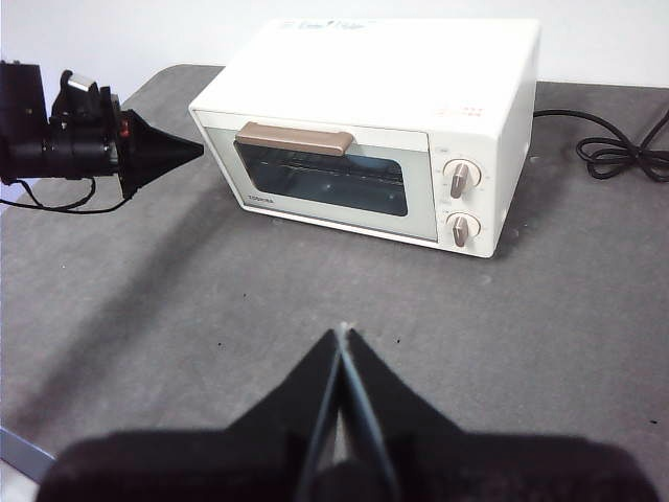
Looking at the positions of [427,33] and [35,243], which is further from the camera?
[35,243]

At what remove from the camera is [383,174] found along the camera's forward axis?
1.682 ft

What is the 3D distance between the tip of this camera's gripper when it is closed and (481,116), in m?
0.357

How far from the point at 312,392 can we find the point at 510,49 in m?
0.502

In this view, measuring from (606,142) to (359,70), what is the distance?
0.348 metres

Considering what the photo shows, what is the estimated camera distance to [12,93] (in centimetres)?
44.8

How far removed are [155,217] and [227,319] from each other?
0.263 meters

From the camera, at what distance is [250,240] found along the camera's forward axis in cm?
68.3

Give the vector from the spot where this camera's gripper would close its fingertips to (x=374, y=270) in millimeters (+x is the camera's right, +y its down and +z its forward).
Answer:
(41, 1, 470)

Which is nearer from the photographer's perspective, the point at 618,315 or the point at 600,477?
the point at 600,477

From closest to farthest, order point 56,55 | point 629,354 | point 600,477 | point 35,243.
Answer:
point 600,477
point 629,354
point 35,243
point 56,55

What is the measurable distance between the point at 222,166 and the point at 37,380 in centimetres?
35.6

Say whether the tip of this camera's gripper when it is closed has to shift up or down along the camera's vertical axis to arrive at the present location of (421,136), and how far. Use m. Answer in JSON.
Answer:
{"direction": "up", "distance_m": 0.133}

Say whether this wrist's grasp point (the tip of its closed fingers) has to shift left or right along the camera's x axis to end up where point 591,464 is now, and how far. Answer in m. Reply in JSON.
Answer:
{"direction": "right", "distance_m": 0.028}

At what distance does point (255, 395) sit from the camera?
0.524 meters

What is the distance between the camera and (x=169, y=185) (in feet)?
2.643

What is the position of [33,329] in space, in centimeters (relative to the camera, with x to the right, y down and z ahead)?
(-42.6, 11.1, 65.2)

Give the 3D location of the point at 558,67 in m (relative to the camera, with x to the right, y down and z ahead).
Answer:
(0.346, -0.292, 0.759)

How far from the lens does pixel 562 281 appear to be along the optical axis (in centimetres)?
54.1

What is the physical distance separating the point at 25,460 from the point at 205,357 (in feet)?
0.734

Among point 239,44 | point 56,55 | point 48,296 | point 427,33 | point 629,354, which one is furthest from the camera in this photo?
point 56,55

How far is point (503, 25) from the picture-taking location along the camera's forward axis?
1.729 feet

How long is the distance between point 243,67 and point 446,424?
0.580 metres

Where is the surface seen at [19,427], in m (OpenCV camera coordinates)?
(-0.382, 0.210, 0.556)

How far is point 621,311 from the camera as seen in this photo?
505 mm

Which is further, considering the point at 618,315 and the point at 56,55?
the point at 56,55

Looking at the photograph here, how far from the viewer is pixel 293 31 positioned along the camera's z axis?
2.032ft
